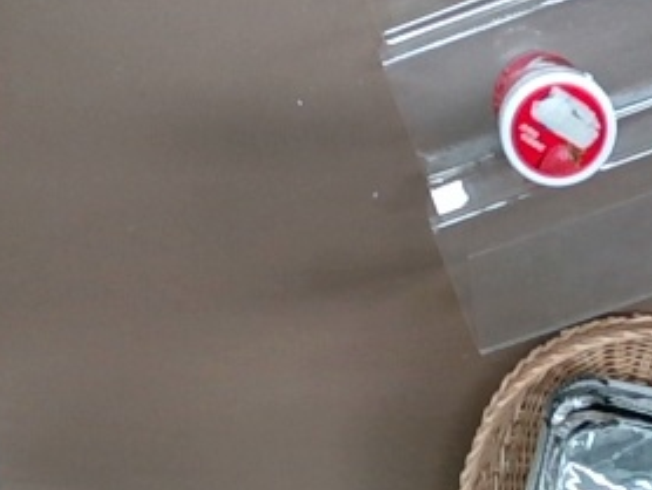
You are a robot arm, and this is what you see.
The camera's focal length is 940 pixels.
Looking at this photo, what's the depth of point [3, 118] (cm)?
around 61.2 centimetres

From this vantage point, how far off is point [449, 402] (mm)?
around 646 millimetres

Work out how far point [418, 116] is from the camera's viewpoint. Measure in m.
around 0.576 metres

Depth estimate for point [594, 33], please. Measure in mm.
around 552 millimetres

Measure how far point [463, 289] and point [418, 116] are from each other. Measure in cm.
around 12.6 centimetres

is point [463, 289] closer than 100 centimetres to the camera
yes

